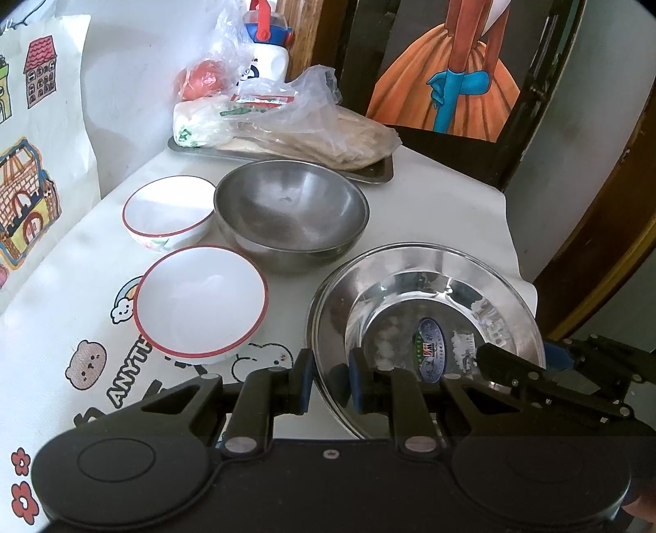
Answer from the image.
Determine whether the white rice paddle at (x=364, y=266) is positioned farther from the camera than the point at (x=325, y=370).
No white rice paddle in view, so I can't say.
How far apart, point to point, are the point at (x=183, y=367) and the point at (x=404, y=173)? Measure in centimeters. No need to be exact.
37 centimetres.
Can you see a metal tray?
Yes.
